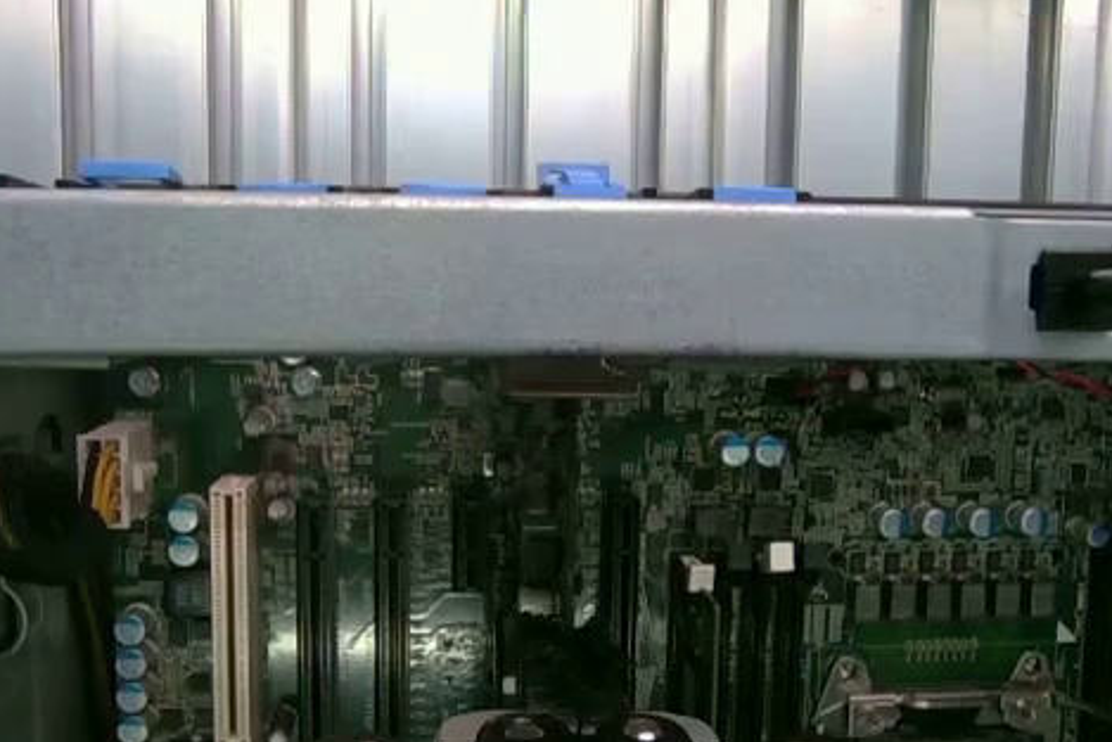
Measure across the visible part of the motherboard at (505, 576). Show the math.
Physical size ≈ 27.3 cm
Edge pixels: (114, 566), (1083, 592)
Size in the image = √((1083 − 114)² + (592 − 566)²) = 969 px
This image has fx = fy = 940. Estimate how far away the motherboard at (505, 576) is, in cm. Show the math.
Depth = focal length × physical size / size in the image = 940 × 27.3 / 969 = 26.5 cm
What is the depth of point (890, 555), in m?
0.262
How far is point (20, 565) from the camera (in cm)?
18.4
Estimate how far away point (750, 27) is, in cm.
26.9
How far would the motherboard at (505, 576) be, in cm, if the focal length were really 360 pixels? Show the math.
Depth = focal length × physical size / size in the image = 360 × 27.3 / 969 = 10.1 cm
